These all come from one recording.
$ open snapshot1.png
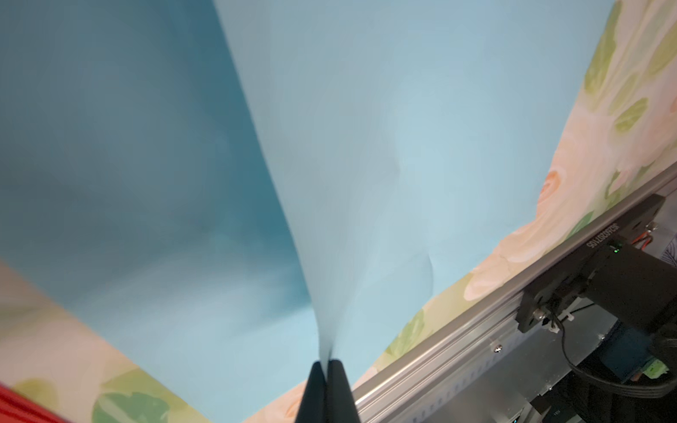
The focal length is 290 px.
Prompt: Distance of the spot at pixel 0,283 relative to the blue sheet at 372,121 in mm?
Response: 108

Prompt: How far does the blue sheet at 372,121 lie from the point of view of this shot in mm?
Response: 91

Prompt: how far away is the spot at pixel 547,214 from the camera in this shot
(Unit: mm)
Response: 206

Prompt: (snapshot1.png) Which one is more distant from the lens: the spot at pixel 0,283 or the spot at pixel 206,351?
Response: spot at pixel 206,351

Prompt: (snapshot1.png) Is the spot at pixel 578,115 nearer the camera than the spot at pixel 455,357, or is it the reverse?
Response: spot at pixel 578,115

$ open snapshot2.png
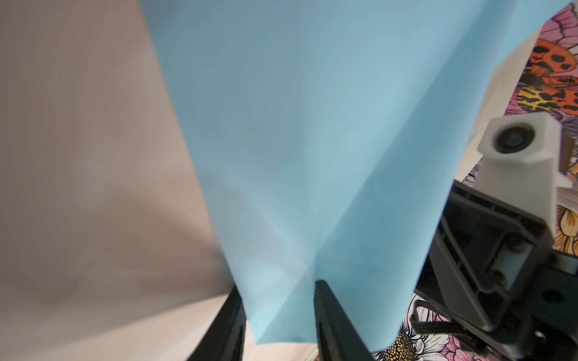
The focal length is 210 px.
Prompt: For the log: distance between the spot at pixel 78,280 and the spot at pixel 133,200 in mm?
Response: 23

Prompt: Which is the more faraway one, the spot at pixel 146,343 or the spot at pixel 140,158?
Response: spot at pixel 146,343

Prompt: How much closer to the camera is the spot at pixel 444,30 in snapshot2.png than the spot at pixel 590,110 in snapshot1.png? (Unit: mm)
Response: 104

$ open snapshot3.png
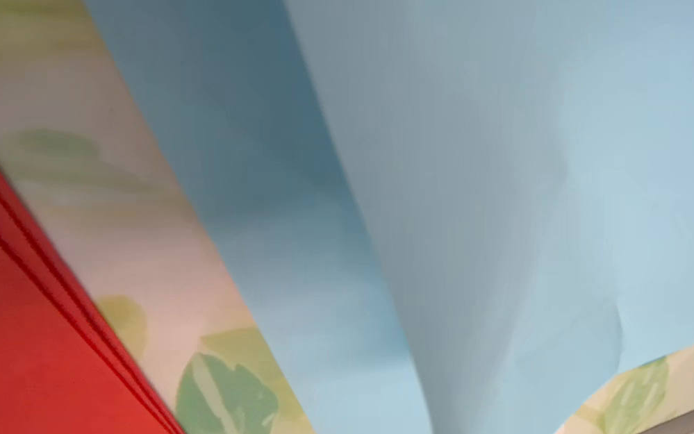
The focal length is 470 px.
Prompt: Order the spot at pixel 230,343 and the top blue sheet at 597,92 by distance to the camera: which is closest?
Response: top blue sheet at 597,92

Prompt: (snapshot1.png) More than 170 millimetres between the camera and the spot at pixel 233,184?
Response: no

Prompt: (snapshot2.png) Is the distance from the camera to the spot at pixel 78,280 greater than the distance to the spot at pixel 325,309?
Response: no

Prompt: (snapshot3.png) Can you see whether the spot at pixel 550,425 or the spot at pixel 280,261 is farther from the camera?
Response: spot at pixel 550,425

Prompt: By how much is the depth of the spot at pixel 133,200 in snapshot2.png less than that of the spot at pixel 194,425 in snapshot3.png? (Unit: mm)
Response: 90

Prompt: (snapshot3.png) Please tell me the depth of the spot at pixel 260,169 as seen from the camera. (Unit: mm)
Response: 105

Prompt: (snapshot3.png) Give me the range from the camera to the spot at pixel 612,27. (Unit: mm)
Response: 94

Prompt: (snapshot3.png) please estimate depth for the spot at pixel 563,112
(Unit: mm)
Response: 102

